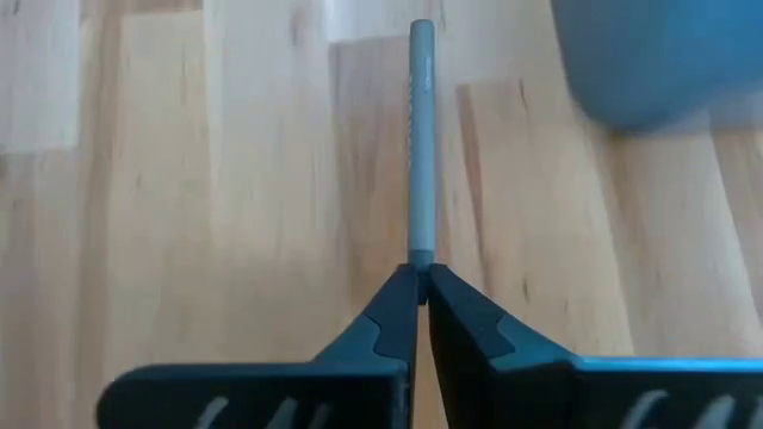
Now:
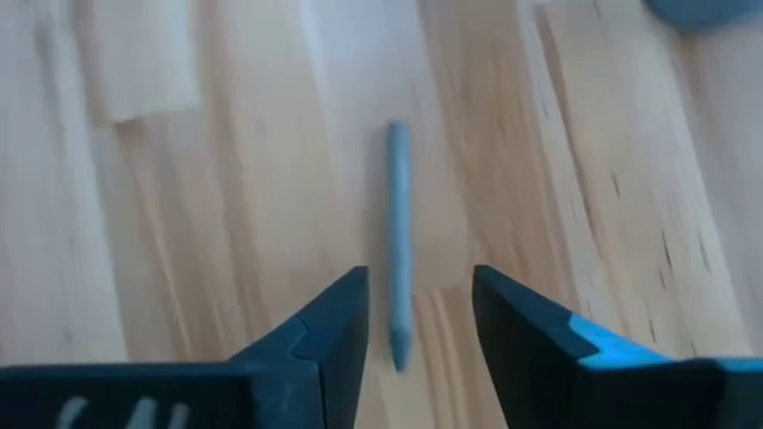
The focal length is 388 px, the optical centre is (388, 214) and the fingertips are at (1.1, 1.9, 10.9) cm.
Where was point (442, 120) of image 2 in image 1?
[338, 195]
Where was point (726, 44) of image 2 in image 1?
[658, 148]
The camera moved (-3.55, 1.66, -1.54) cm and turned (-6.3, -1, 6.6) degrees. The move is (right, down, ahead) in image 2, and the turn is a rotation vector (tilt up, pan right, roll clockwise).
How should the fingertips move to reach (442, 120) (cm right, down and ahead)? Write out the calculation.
Match in image 1: (338, 195)
Lens distortion: small
With the camera's turn undone = (338, 195) rotated by (6.3, 1, -6.6) degrees = (340, 158)
Disparity in x = 340 − 442 = -102 px
Pixels from centre = 340 − 388 = -48 px
Depth = (focal length × move right − pixels from centre × move ahead) ÷ disparity = (388 × (-3.55) − (-48) × (-1.54)) ÷ (-102) = (-1377.4 − 73.92) ÷ (-102) = -1451.32 ÷ (-102) = 14.2 cm
Right of the camera = (x − centre x) × depth ÷ focal length = (442 − 388) × 14.2 ÷ 388 = 2.0 cm
Down from the camera = (y − centre y) × depth ÷ focal length = (120 − 214) × 14.2 ÷ 388 = -3.4 cm
From the fingertips = (right, down, depth) − fingertips = (2.0, -3.4, 14.2) − (1.1, 1.9, 10.9) = (0.9, -5.3, 3.3) cm
Between the fingers? no
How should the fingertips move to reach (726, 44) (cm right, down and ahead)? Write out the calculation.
Match in image 1: (658, 148)
Lens distortion: small
With the camera's turn undone = (658, 148) rotated by (6.3, 1, -6.6) degrees = (664, 69)
Disparity in x = 664 − 726 = -62 px
Pixels from centre = 664 − 388 = 276 px
Depth = (focal length × move right − pixels from centre × move ahead) ÷ disparity = (388 × (-3.55) − 276 × (-1.54)) ÷ (-62) = (-1377.4 − (-425.04)) ÷ (-62) = -952.36 ÷ (-62) = 15.4 cm
Right of the camera ≈ 13.6 cm
Down from the camera ≈ -6.8 cm
From the fingertips = (right, down, depth) − fingertips = (13.6, -6.8, 15.4) − (1.1, 1.9, 10.9) = (12.5, -8.7, 4.5) cm
Between the fingers? no
